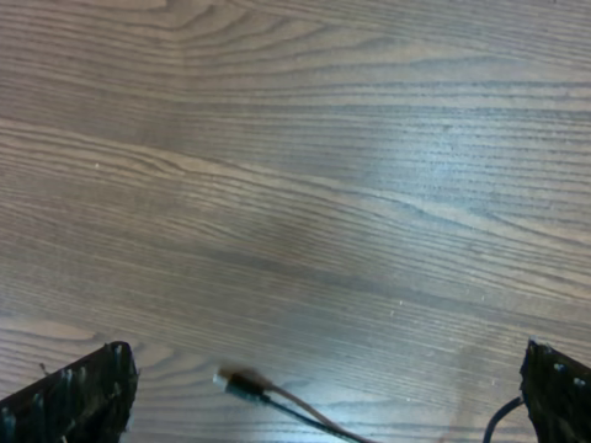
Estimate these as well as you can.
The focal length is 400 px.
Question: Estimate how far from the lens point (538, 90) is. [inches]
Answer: Approx. 11.4 inches.

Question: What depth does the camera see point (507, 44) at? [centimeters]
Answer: Approx. 29.3 centimeters.

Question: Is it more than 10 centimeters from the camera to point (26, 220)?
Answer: Yes.

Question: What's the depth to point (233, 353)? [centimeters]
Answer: Approx. 33.4 centimeters.

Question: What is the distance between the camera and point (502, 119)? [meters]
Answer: Approx. 0.295 meters.

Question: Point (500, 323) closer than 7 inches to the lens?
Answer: No.

